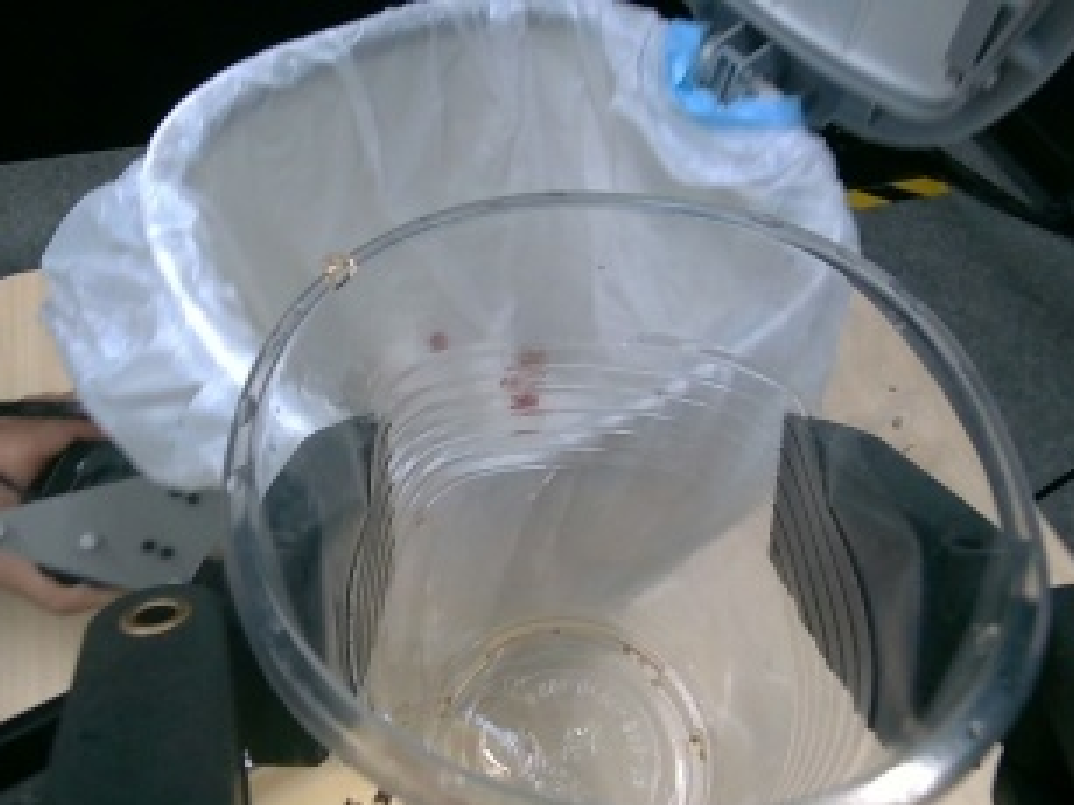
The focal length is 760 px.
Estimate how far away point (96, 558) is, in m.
0.27
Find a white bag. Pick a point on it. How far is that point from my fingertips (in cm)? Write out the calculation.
Where the fingertips would meet: at (576, 478), depth ≈ 11.2 cm
White bag: at (449, 103), depth ≈ 31.3 cm
Ahead = object depth - fingertip depth = 31.3 - 11.2 = 20.1 cm
Right of the fingertips ≈ -3.6 cm
Down from the fingertips ≈ -14.0 cm
Straight-line distance = sqrt(ahead^2 + right^2 + down^2) = sqrt(20.1^2 + (-3.6)^2 + (-14.0)^2) = 24.8 cm
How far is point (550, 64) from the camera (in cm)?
30.6
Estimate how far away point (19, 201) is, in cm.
138.8
